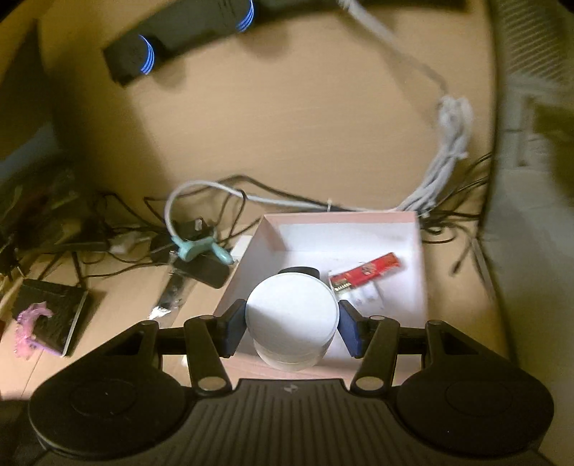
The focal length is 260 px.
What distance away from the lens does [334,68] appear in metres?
0.267

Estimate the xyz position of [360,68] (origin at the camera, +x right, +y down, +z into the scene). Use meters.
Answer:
(0.079, -0.205, 0.258)

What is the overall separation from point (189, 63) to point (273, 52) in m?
0.124

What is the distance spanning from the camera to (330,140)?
0.334 m

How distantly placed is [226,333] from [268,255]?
258 mm

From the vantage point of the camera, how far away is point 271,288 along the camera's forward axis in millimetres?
137

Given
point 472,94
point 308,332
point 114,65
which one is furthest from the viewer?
point 114,65

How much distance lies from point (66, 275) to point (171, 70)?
1.863 feet

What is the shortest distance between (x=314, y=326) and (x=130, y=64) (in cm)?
41.0

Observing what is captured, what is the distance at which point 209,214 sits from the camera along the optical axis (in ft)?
1.563

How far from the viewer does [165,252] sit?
0.434 metres

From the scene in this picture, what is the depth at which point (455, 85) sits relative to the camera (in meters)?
0.234

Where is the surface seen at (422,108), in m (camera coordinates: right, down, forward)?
(0.159, -0.164, 0.270)

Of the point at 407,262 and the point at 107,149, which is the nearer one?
the point at 407,262

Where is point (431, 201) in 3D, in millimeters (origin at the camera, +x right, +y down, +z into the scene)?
(184, -54, 318)

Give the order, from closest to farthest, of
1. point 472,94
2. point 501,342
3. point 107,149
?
point 501,342 → point 472,94 → point 107,149

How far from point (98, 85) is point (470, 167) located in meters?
0.609

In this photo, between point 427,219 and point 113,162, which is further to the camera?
point 113,162

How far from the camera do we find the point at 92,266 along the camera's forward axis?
50.8cm

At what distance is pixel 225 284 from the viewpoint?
0.367 metres

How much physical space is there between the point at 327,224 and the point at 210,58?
0.275m

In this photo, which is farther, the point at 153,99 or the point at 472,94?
the point at 153,99

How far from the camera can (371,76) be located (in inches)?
10.31
